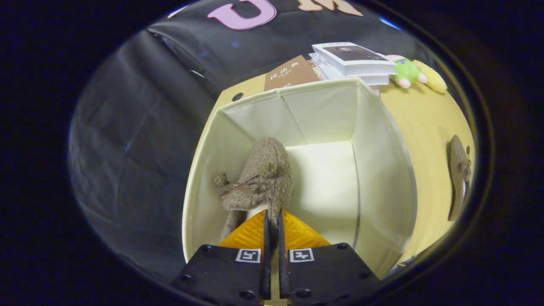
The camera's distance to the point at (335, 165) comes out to 8.8 inches.
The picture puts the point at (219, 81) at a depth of 26.1 inches.
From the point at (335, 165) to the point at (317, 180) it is 1.7 inches.
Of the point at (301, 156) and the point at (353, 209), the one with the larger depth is the point at (301, 156).
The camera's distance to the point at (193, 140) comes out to 25.1 inches.
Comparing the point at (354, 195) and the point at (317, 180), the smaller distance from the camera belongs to the point at (354, 195).
